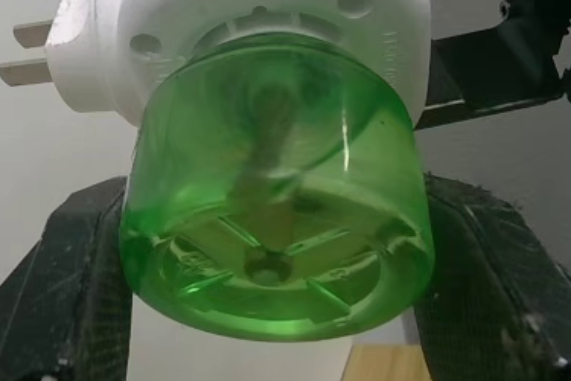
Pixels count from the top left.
Question: will need to grip the green translucent liquid bottle at (276, 223), how wide is it
I need it in centimeters.
Answer: 4

